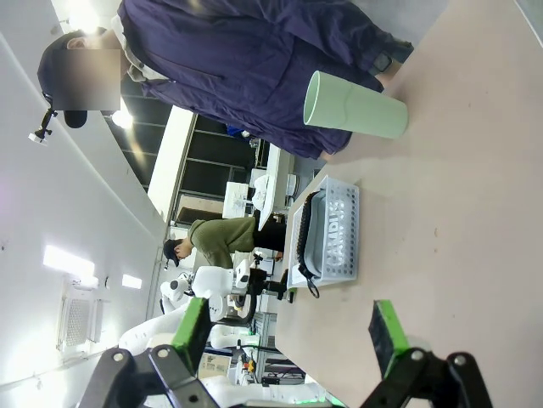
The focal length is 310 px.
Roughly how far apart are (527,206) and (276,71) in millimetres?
517

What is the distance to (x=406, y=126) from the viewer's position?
1.482 ft

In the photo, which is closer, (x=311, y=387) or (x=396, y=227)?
(x=396, y=227)

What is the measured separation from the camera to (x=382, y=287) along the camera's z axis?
484mm

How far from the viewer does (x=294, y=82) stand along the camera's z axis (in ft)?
1.97

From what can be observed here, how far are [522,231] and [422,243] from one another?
173 millimetres

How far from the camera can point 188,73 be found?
0.60m

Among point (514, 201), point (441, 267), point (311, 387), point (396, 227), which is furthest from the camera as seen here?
point (311, 387)

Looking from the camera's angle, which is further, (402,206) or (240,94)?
(240,94)

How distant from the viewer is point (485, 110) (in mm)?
269

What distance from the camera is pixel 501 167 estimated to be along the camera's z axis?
247mm

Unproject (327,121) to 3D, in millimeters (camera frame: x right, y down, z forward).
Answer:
(87, -132, 422)

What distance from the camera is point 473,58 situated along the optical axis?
279 millimetres

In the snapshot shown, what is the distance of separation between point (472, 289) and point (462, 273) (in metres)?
0.03

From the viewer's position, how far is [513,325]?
0.20 metres

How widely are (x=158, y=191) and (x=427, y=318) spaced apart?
5214 millimetres

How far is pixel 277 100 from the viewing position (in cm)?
63.3

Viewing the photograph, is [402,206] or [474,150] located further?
[402,206]

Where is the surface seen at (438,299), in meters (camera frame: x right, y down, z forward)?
(0.210, 0.105, 0.330)

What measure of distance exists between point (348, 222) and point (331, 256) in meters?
0.07

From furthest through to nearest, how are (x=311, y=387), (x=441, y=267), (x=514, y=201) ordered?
1. (x=311, y=387)
2. (x=441, y=267)
3. (x=514, y=201)

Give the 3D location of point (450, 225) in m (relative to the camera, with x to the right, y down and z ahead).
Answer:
(0.223, 0.014, 0.331)
